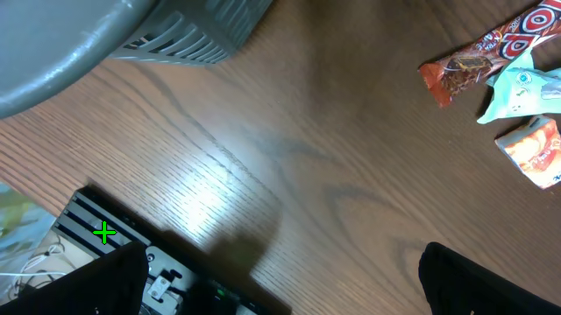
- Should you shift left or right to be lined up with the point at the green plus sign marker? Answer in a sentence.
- To center on the point at the green plus sign marker, the arm must translate left.
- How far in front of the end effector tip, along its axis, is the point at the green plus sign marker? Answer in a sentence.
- The approach depth from the fingertips to the point at the green plus sign marker is about 7.5 inches.
